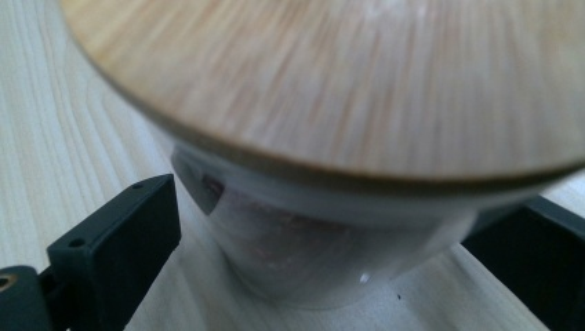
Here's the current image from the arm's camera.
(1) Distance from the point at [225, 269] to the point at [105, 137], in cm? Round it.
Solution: 9
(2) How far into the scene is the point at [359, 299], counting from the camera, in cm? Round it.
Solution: 9
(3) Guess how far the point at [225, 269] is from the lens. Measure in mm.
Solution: 97
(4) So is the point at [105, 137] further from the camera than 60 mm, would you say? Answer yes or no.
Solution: Yes
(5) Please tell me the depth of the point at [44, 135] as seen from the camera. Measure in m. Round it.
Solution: 0.14
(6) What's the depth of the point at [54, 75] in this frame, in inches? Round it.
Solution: 6
